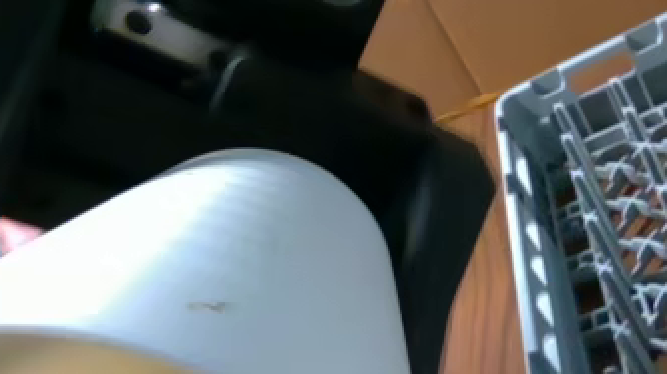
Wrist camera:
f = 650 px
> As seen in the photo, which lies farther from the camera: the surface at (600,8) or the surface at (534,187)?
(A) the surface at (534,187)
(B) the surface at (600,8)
(B)
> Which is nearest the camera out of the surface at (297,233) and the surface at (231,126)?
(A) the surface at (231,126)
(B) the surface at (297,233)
(B)
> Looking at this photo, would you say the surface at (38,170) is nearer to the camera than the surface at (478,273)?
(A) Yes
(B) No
(A)
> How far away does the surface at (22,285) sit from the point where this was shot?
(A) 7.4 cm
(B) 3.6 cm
(A)
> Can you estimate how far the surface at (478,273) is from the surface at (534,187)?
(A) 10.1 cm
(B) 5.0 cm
(A)
